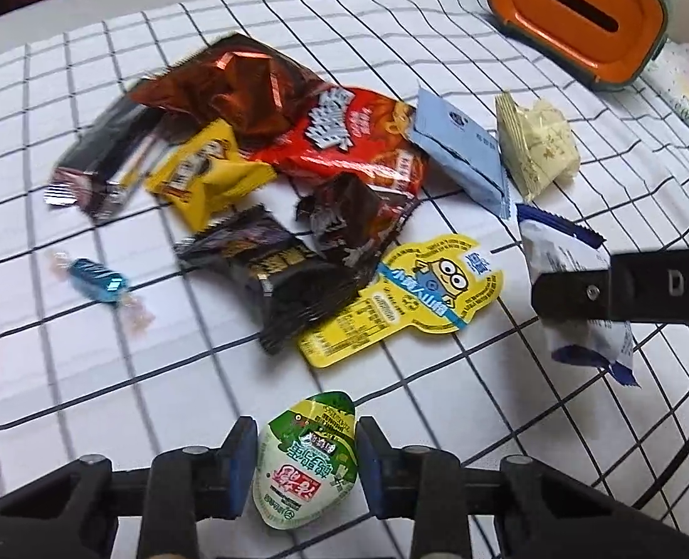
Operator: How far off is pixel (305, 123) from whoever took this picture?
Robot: 10 in or so.
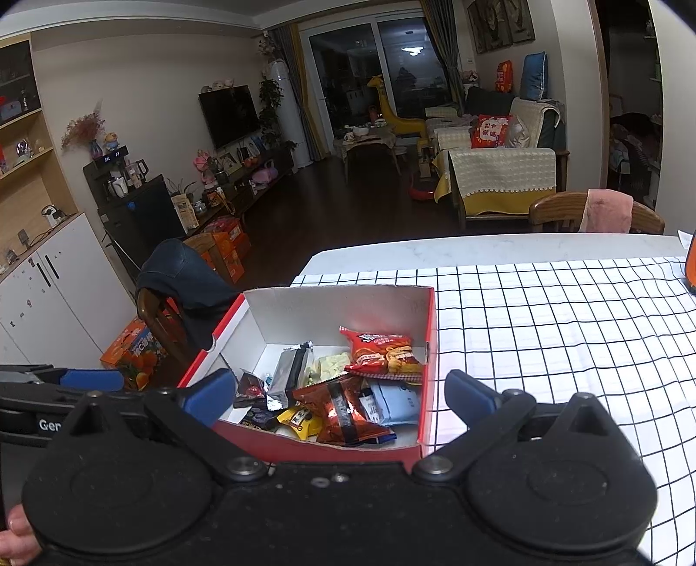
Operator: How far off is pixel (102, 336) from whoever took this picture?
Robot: 59 in or so.
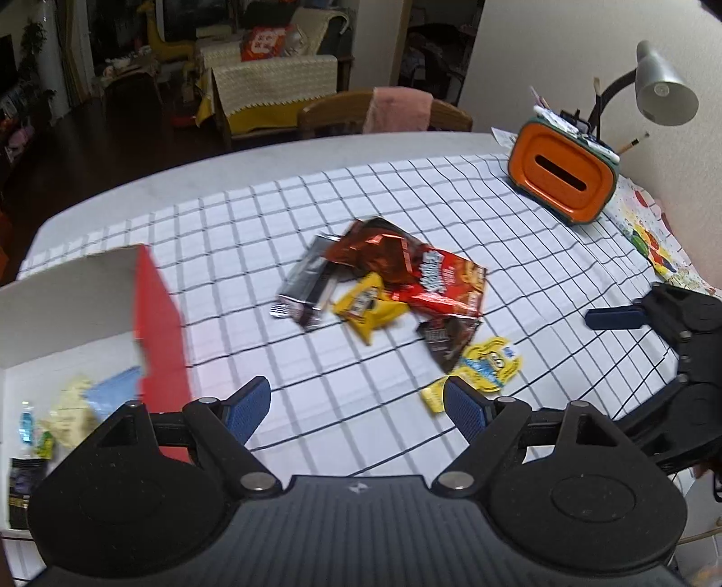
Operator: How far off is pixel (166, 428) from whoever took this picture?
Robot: 3 in or so.
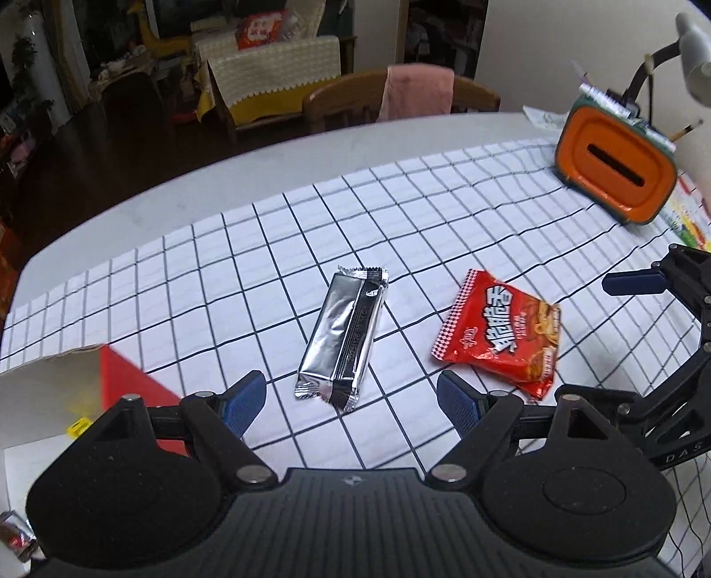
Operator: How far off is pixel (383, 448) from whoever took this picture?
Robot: 9 in or so.
